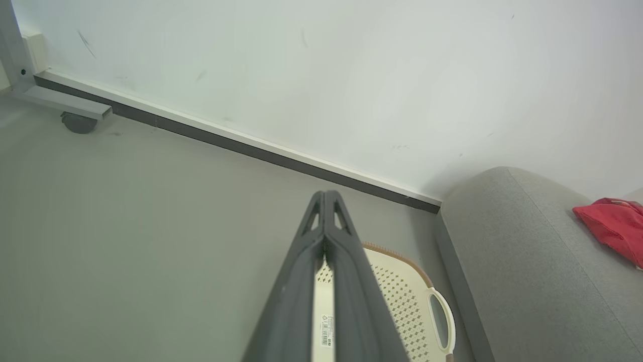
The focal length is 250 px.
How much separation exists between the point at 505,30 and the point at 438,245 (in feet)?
1.918

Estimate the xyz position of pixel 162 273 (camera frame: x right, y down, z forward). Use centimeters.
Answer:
(-30.2, 15.7, 45.6)

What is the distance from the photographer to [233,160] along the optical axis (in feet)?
2.363

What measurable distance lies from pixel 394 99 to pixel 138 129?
2.286ft

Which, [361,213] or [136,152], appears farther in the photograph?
[361,213]

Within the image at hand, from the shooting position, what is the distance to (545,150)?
74.1 cm

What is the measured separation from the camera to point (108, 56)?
0.557m

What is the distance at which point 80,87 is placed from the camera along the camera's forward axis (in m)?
0.587

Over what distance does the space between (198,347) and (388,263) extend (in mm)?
388

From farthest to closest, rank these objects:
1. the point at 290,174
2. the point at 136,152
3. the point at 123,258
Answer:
the point at 290,174
the point at 136,152
the point at 123,258

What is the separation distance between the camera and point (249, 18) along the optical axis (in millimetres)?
517

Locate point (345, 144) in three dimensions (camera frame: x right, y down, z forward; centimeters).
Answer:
(7.4, -14.0, 73.1)

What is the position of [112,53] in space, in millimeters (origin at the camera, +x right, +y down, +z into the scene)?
(-494, -325, 553)

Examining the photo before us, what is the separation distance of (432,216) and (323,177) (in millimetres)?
443

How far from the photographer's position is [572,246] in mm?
460

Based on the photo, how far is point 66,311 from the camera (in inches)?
14.19

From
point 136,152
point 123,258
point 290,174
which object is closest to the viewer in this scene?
point 123,258

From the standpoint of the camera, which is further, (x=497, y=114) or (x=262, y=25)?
(x=497, y=114)

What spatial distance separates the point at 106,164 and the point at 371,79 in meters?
0.663

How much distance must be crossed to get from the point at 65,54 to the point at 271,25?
506 millimetres

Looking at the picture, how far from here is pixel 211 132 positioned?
696mm

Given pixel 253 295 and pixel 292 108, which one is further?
pixel 292 108

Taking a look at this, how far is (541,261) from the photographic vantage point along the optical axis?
1.547ft
